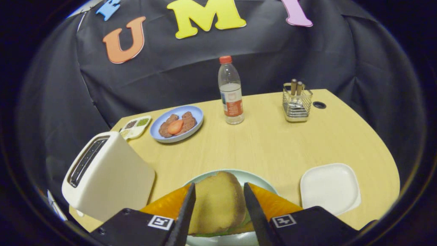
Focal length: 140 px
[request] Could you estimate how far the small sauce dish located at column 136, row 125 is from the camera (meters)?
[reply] 0.556 m
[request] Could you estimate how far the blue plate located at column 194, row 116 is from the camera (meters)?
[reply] 0.529 m
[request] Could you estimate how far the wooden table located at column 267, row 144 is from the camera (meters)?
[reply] 0.342 m
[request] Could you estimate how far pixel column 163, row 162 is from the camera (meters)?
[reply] 0.359 m
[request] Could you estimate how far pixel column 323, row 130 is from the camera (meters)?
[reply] 0.324 m
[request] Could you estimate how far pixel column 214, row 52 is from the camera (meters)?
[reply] 0.603 m
